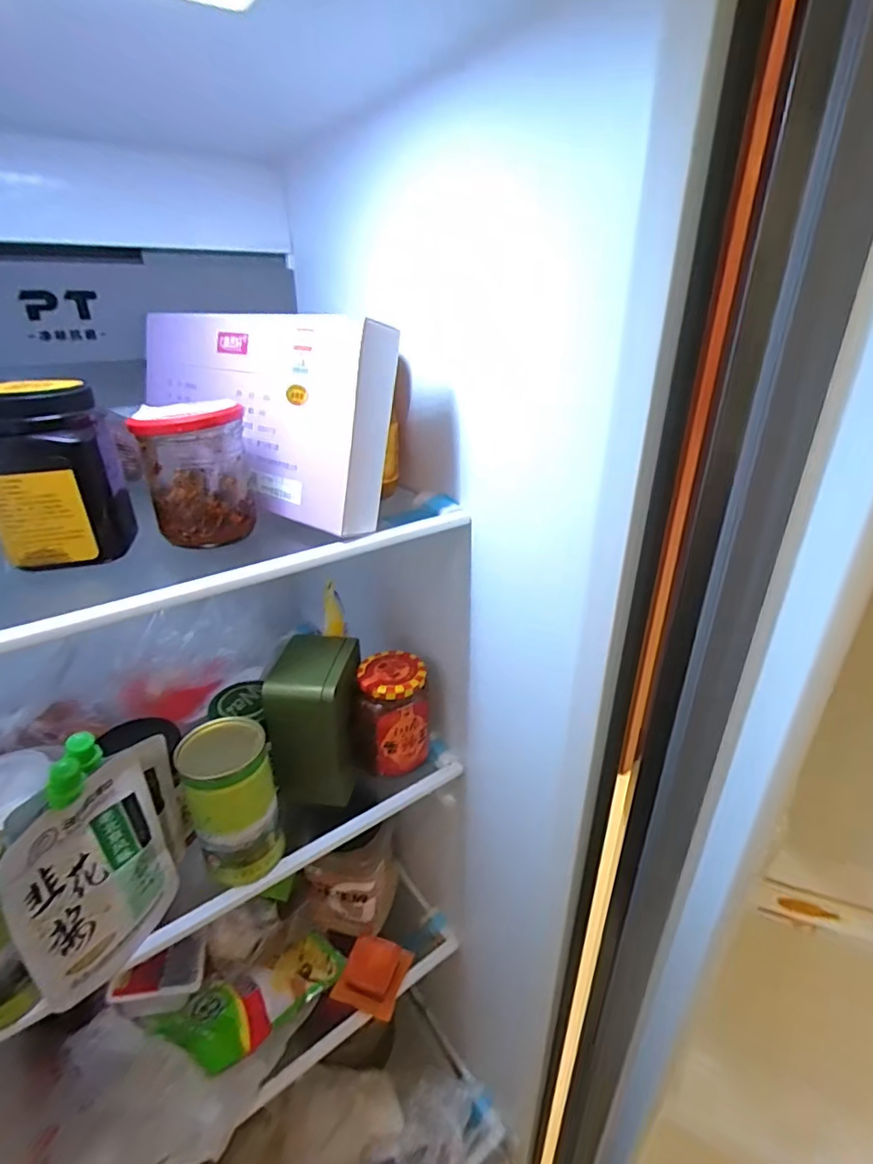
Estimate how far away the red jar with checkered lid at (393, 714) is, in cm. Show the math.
Edge pixels: (391, 650), (394, 778)
Actual size ≈ 12.4 cm
Size in pixels = √((394 - 391)² + (778 - 650)²) = 128 px
Focal length ≈ 550 px
Distance from the camera = focal length · actual size / size in pixels = 550 · 12.4 / 128 = 53.3 cm
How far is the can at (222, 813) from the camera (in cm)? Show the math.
Edge pixels: (211, 720), (251, 884)
Actual size ≈ 13.7 cm
Size in pixels = √((251 - 211)² + (884 - 720)²) = 169 px
Distance from the camera = focal length · actual size / size in pixels = 550 · 13.7 / 169 = 44.6 cm
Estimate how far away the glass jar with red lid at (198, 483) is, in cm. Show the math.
Edge pixels: (190, 403), (191, 549)
Actual size ≈ 9.9 cm
Size in pixels = √((191 - 190)² + (549 - 403)²) = 146 px
Distance from the camera = focal length · actual size / size in pixels = 550 · 9.9 / 146 = 37.3 cm
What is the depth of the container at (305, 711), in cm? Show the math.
Edge pixels: (314, 634), (309, 807)
Actual size ≈ 16.2 cm
Size in pixels = √((314 - 309)² + (807 - 634)²) = 173 px
Distance from the camera = focal length · actual size / size in pixels = 550 · 16.2 / 173 = 51.5 cm
